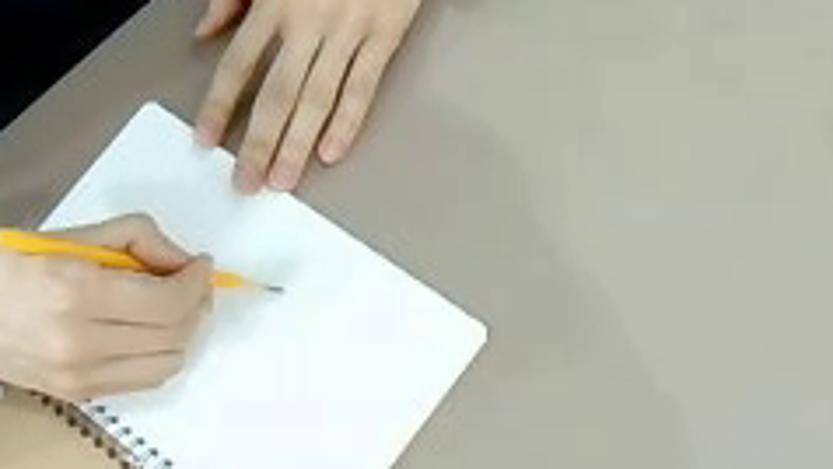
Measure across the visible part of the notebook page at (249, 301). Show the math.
True size: about 13.2 cm
Edges: (144, 439), (317, 214)
Apparent size = sqrt((317 - 144)^2 + (439 - 214)^2) = 284 px
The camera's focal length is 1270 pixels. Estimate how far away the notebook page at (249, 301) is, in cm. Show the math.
Depth = focal length * true size / apparent size = 1270 * 13.2 / 284 = 59.0 cm
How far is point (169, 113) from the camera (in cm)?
62.2
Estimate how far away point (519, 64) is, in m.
0.615
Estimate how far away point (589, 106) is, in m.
0.604
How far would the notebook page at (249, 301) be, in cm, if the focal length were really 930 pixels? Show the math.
Depth = focal length * true size / apparent size = 930 * 13.2 / 284 = 43.2 cm
